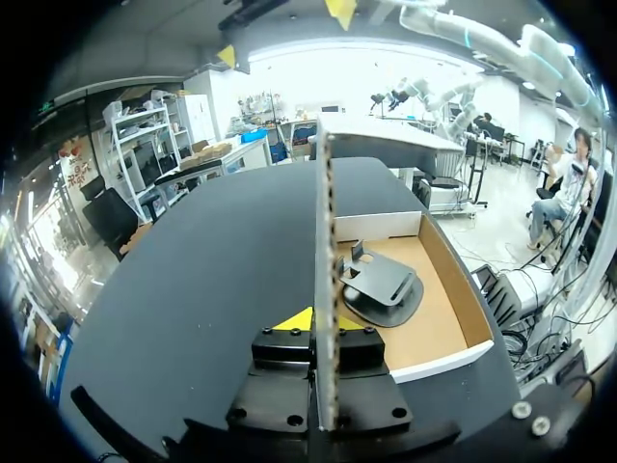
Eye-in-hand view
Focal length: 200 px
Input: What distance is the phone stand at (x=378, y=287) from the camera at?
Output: The depth is 0.20 m.
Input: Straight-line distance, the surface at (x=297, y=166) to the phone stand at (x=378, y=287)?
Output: They're about 0.55 m apart.
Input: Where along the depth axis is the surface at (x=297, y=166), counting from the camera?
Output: Somewhere near 0.65 m.
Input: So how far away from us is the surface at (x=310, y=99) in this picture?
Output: 3.73 m from the camera.
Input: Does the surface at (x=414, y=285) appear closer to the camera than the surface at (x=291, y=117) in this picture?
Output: yes
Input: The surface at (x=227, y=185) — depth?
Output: 0.60 m or so.
